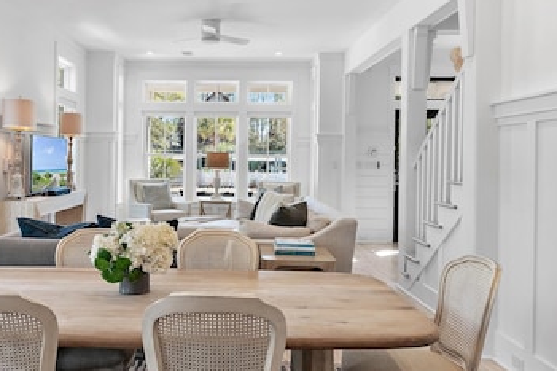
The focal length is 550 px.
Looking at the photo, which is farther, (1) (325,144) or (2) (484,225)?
(1) (325,144)

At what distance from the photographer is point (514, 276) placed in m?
3.71

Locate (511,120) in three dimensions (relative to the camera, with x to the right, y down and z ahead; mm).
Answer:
(1464, -425, 3673)

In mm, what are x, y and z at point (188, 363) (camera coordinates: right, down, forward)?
(-267, 519, 1609)

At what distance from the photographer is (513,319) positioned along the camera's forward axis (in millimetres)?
3750

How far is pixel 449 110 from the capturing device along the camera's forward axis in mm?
4536

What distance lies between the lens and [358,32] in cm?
717

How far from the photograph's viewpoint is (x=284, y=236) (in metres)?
4.89

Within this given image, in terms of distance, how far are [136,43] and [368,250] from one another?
14.8ft

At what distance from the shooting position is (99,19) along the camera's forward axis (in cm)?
637

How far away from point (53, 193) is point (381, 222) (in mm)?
5042

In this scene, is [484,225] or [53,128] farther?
[53,128]

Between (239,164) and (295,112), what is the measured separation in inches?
51.4

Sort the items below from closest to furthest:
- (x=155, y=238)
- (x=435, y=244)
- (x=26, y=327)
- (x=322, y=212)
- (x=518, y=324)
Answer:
(x=26, y=327)
(x=155, y=238)
(x=518, y=324)
(x=435, y=244)
(x=322, y=212)

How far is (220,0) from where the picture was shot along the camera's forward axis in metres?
5.62

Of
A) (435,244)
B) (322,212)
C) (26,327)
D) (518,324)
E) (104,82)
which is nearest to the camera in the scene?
(26,327)

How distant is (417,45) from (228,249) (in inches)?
131

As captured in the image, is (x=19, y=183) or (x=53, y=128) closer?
(x=19, y=183)

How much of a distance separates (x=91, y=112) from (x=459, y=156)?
5859 mm

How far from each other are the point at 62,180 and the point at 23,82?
66.5 inches

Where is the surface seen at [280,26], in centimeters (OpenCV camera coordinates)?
(2, -200, 677)

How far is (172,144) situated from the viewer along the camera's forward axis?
9.35m

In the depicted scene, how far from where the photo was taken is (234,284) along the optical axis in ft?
8.12
